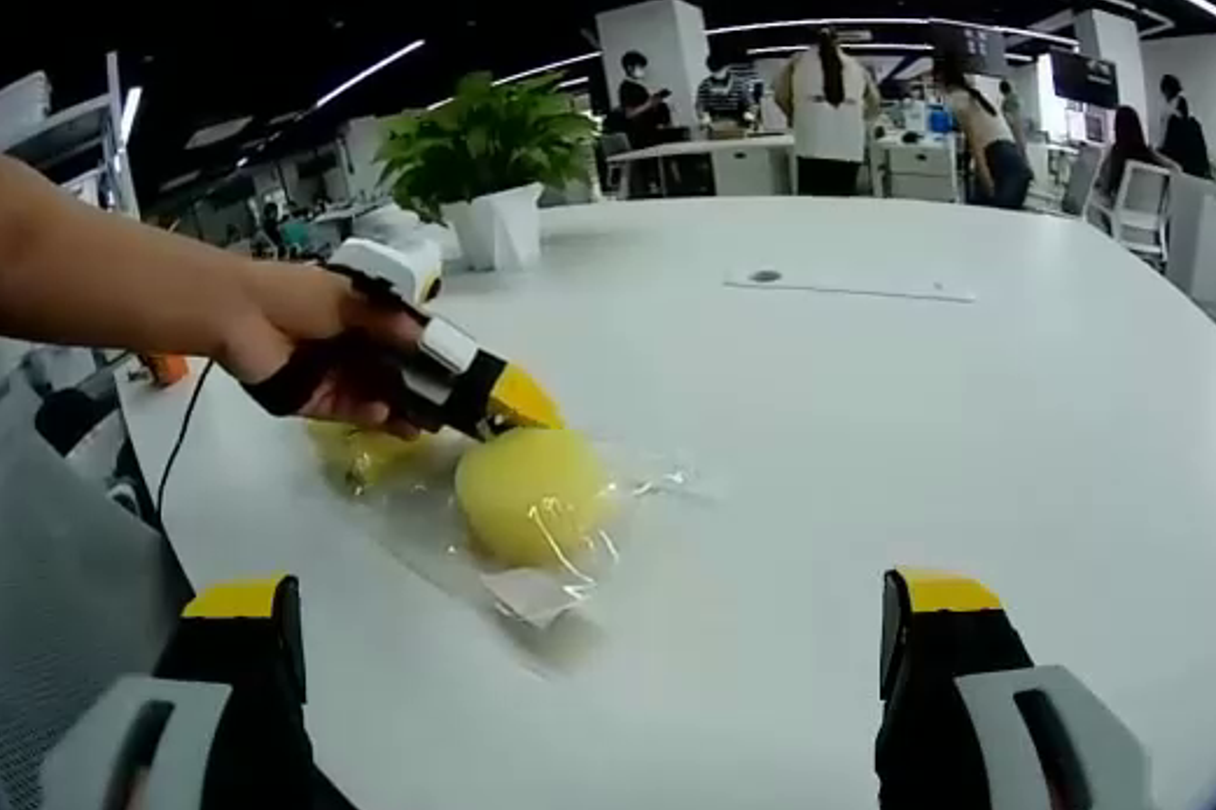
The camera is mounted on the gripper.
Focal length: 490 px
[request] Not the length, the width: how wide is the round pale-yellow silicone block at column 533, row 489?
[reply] 7.5cm wide.
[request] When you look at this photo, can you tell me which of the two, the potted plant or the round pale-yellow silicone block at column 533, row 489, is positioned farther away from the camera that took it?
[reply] It's the potted plant.
